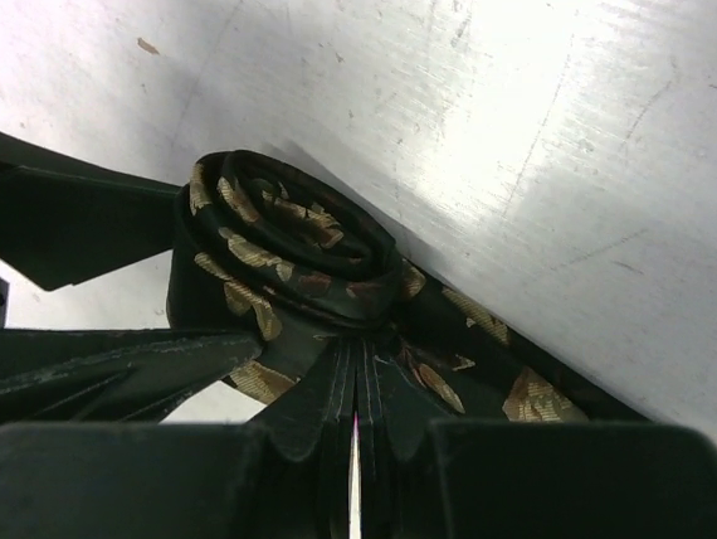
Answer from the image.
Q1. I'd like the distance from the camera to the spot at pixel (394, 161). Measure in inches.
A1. ~6.0 in

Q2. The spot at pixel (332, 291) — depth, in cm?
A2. ~13.5 cm

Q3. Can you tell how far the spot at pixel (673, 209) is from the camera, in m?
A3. ~0.117 m

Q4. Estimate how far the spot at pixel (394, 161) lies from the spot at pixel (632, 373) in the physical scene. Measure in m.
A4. ~0.091 m

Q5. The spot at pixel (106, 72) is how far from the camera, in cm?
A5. ~21.0 cm

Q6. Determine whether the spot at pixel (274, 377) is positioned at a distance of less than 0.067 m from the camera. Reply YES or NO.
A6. NO

